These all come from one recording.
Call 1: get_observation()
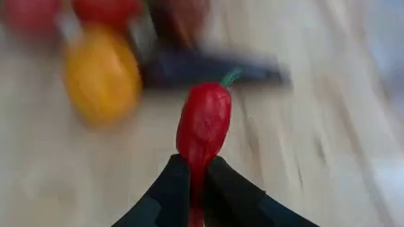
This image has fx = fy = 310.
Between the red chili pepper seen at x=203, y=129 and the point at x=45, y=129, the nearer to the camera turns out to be the red chili pepper seen at x=203, y=129.
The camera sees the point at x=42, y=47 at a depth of 29.6 centimetres.
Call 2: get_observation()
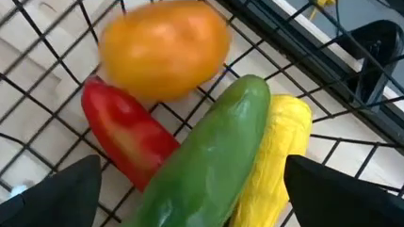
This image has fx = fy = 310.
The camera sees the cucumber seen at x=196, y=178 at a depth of 15.9 centimetres.
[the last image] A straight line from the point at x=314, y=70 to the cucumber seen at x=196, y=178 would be 15.8 centimetres long.
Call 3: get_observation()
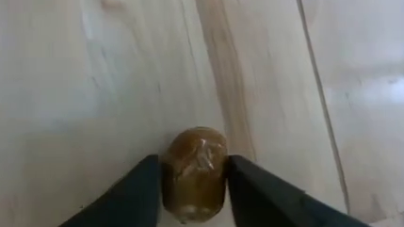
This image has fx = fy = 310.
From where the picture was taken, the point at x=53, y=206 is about 9.9 centimetres away.
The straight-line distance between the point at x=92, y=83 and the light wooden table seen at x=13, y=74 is 2.6 centimetres.
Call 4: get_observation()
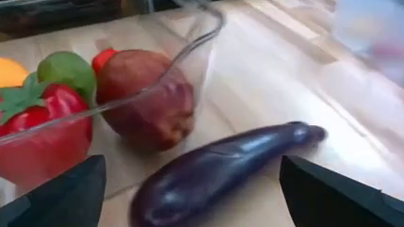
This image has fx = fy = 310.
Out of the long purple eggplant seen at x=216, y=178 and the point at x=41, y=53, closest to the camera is the long purple eggplant seen at x=216, y=178.
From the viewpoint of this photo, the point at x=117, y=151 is 23.1 centimetres away.
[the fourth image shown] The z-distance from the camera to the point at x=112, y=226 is 18.7 centimetres.
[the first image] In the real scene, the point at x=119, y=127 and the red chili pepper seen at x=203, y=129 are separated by 18.0 centimetres, point to point.
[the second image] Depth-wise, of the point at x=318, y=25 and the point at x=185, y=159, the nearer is the point at x=185, y=159.
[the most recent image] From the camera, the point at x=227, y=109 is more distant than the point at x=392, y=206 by 20.5 centimetres.
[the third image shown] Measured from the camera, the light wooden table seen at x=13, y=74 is 9.9 centimetres away.
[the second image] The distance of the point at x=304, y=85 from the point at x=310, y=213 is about 18.6 centimetres.
